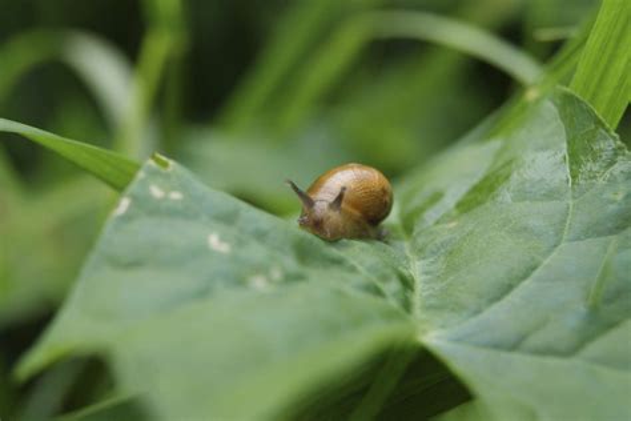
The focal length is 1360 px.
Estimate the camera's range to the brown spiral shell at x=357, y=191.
8.2 inches

